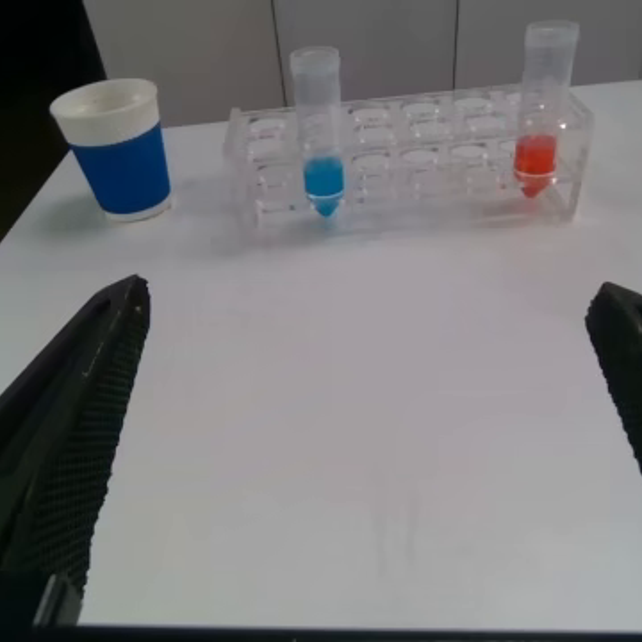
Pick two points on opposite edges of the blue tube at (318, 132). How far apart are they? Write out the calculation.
Actual size ≈ 10.8 cm
Opposite edges: (314, 46), (323, 216)
Size in the image = √((323 − 314)² + (216 − 46)²) = 170 px
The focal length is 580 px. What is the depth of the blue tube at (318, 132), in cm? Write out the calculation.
Depth = focal length × actual size ÷ size in the image = 580 × 10.8 ÷ 170 = 36.8 cm
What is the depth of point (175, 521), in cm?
25.6
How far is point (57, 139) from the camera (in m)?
2.616
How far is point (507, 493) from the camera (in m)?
0.249
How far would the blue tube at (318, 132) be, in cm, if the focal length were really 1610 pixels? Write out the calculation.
Depth = focal length × actual size ÷ size in the image = 1610 × 10.8 ÷ 170 = 102.3 cm
